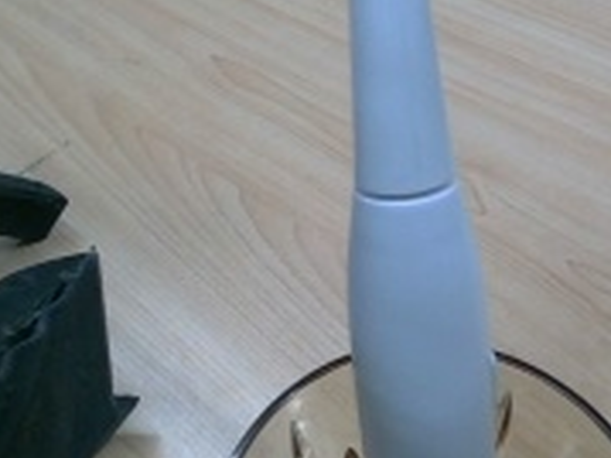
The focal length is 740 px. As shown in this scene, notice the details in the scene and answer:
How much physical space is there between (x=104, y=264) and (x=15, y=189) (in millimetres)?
42

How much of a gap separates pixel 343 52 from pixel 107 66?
114 mm

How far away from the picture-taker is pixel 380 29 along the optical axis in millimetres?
105

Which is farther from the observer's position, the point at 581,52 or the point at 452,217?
the point at 581,52

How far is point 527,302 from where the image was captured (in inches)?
10.32

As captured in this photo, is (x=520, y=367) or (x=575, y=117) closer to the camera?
(x=520, y=367)

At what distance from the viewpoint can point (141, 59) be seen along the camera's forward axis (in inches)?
14.39

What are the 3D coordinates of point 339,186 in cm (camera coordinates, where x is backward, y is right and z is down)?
(-30.5, 1.5, -1.7)

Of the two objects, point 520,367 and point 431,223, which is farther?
point 520,367

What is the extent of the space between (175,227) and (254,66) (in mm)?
100

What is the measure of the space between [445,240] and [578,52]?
27.1 cm

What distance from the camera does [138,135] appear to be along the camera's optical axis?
0.333 metres

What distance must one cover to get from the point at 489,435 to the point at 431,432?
0.042 ft

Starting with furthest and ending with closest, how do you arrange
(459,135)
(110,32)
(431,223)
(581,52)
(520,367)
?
(110,32) → (581,52) → (459,135) → (520,367) → (431,223)

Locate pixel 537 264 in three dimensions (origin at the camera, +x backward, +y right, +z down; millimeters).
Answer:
(-271, 87, 13)

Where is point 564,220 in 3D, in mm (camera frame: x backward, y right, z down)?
(-283, 101, -3)

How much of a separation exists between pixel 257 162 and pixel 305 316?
8.0cm

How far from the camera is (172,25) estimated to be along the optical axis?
0.382 meters

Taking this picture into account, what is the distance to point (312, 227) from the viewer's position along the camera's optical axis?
292mm

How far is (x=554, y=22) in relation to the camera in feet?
1.177

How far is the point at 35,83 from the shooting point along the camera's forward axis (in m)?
0.361

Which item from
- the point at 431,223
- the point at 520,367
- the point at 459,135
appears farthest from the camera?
the point at 459,135

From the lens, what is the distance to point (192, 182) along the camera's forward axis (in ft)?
1.025
